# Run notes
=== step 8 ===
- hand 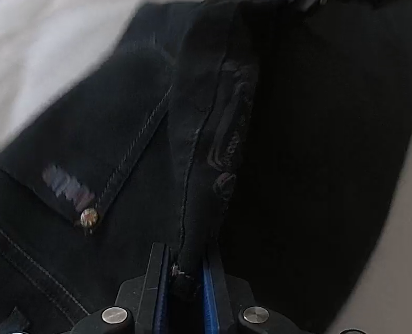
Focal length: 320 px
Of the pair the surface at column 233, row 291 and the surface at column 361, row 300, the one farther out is the surface at column 361, row 300.
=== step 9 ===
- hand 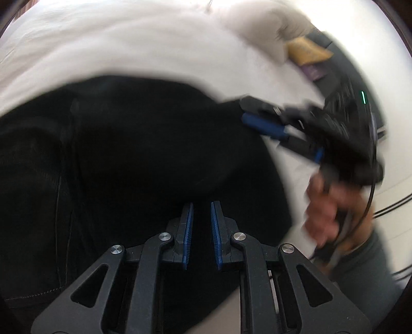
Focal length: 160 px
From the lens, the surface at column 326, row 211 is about 13 centimetres away.
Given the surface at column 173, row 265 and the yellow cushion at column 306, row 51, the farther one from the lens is the yellow cushion at column 306, row 51.
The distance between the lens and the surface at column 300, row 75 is 91 centimetres.
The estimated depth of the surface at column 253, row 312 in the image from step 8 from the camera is 8 centimetres.
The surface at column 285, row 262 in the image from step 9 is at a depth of 5 centimetres.
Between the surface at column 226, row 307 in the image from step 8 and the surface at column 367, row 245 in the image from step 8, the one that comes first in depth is the surface at column 226, row 307 in the image from step 8.
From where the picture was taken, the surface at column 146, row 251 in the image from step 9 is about 6 centimetres away.
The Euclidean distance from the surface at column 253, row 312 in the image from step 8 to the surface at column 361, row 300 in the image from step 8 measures 16 centimetres.
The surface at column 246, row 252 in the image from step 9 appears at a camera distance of 6 centimetres.
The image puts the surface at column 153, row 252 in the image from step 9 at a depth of 6 centimetres.
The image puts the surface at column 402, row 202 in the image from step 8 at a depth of 23 centimetres.
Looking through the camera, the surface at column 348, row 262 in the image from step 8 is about 20 centimetres away.
